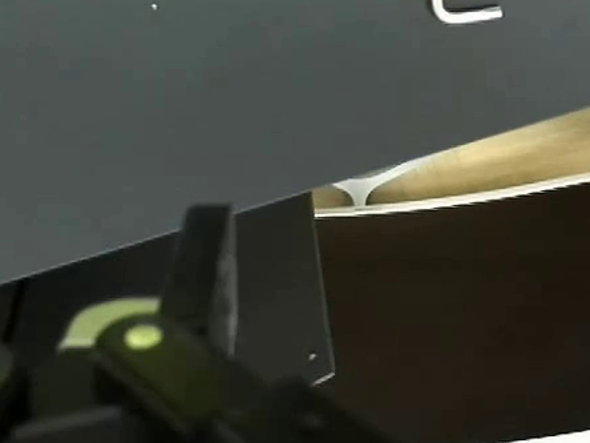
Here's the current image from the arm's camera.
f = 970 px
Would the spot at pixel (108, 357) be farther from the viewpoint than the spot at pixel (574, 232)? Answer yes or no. no
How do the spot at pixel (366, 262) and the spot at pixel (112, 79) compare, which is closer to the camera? It looks like the spot at pixel (112, 79) is nearer.
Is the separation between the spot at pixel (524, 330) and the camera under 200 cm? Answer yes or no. yes
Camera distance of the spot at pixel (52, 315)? It's about 119.6 cm away.
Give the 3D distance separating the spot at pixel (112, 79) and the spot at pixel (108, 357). They're about 38.0 cm apart.
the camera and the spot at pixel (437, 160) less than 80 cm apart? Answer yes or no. no
